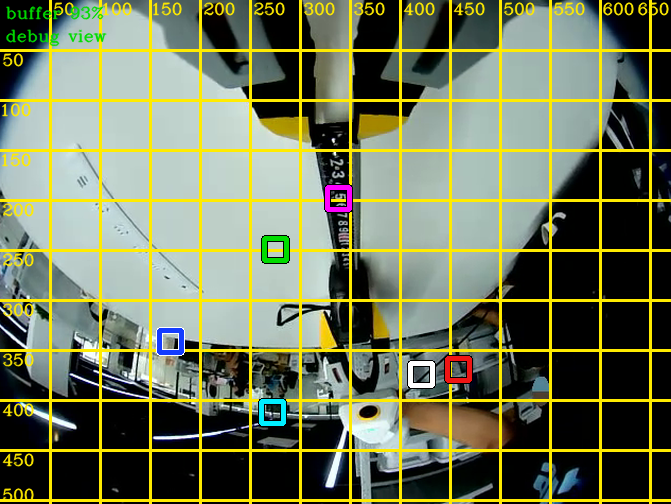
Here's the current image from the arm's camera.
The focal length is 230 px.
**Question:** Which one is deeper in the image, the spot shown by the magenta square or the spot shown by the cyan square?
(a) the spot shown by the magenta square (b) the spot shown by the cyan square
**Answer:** (b)

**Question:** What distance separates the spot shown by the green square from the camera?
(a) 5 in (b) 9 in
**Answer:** (b)

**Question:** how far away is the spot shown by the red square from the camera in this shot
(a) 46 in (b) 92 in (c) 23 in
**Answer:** (a)

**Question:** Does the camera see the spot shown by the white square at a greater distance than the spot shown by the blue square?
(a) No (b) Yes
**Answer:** (a)

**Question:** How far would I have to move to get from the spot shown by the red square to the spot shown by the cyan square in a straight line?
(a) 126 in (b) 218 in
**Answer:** (b)

